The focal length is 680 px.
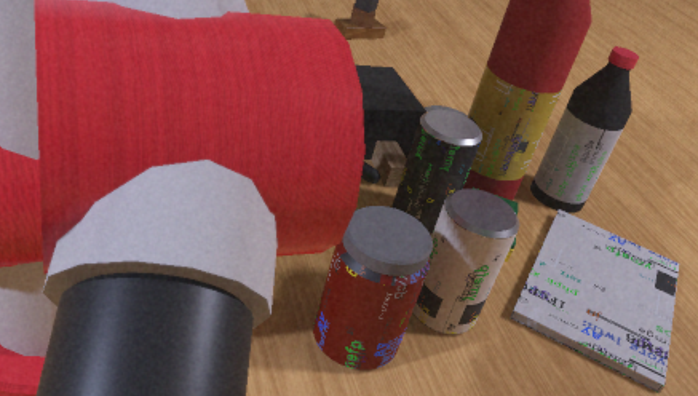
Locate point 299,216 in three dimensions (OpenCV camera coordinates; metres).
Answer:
(-0.018, 0.007, 0.252)

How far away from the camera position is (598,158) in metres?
0.792

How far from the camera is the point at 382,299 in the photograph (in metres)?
0.511

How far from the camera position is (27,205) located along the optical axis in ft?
1.256

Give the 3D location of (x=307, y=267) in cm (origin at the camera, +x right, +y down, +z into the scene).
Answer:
(-3.9, 6.6, 65.2)

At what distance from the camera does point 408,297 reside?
1.707 feet

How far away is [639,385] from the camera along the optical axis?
2.038 ft

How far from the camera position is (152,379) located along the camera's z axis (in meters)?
0.196

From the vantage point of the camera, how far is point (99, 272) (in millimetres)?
214

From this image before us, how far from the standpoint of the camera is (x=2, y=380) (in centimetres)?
44.7

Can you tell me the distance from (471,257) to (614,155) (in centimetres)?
53.2
